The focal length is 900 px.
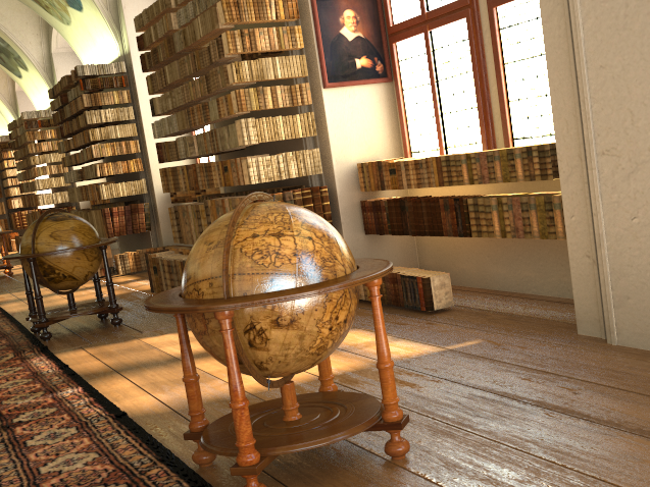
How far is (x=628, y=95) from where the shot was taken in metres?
5.68

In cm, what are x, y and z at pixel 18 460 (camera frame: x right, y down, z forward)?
(-185, 132, 561)

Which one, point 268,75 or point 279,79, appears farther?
point 279,79

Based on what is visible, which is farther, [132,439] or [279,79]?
[279,79]

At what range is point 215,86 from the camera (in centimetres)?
1007

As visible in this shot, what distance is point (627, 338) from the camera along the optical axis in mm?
6060

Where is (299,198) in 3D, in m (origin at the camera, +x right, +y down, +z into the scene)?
(-0.27, -0.49, 9.80)

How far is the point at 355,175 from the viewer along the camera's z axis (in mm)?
10154

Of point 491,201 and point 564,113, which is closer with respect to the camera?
point 564,113

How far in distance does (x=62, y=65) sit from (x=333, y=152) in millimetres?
16089

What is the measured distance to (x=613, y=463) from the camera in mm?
4037

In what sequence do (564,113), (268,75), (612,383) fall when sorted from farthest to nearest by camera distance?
(268,75)
(564,113)
(612,383)

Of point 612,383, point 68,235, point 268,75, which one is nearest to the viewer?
point 612,383

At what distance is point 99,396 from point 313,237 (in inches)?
129

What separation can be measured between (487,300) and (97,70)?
10491 mm

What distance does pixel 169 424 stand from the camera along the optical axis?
5.97 m

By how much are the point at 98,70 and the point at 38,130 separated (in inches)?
309

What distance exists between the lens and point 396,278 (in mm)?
8825

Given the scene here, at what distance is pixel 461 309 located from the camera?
840 centimetres

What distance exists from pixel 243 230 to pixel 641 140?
109 inches

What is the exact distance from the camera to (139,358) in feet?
27.7

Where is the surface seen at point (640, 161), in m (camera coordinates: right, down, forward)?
(2.02, -0.53, 5.68)

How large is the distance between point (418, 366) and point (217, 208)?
5.01 metres
